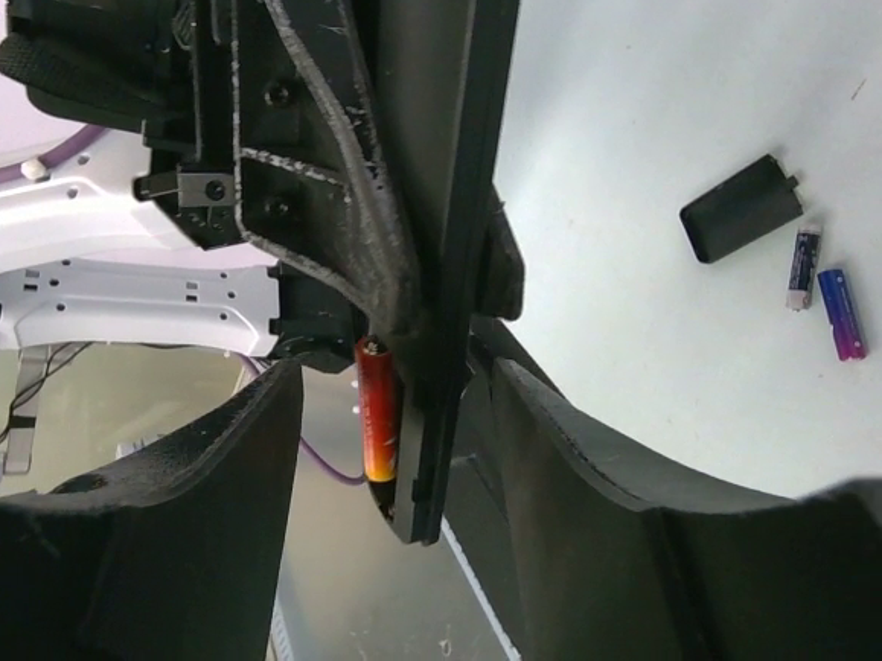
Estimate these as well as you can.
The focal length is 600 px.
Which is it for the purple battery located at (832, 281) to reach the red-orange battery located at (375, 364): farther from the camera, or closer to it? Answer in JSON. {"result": "closer"}
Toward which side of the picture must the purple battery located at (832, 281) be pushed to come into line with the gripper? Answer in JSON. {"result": "left"}
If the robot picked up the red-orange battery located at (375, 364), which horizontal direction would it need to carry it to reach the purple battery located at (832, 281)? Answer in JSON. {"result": "right"}
